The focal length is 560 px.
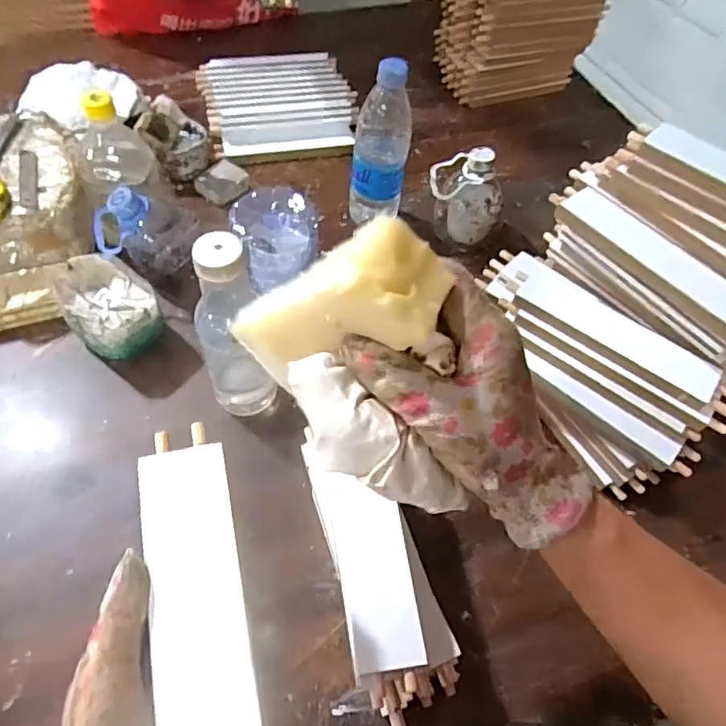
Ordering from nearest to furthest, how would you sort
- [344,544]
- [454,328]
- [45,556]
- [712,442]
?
[454,328]
[344,544]
[45,556]
[712,442]

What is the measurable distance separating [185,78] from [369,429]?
0.871 metres

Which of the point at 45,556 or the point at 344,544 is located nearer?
the point at 344,544

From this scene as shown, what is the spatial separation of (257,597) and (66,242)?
434 mm

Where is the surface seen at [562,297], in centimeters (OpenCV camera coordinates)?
(20.8, -6.8, 58.6)

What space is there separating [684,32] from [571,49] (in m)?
0.779

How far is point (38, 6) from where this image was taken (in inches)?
63.04

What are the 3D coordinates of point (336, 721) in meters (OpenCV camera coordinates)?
(-0.020, 0.279, 0.438)

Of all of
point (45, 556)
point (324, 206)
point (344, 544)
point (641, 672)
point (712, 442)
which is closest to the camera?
point (641, 672)

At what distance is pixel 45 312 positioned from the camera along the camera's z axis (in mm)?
611

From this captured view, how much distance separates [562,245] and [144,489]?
488 mm

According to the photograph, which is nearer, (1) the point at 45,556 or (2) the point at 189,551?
(2) the point at 189,551

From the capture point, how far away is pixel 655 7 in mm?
1491

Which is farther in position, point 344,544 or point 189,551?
point 344,544

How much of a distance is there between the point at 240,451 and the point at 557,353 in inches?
13.02

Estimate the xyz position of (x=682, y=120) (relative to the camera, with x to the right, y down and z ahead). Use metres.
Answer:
(0.840, -0.639, 1.481)

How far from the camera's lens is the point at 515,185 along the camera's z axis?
84.3 centimetres

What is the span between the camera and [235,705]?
259 millimetres

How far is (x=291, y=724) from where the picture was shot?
1.422 feet

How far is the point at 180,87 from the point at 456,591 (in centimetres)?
85.0

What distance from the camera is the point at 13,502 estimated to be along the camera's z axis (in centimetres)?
52.2

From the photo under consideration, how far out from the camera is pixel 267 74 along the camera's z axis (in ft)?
2.889

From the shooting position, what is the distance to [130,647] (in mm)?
259
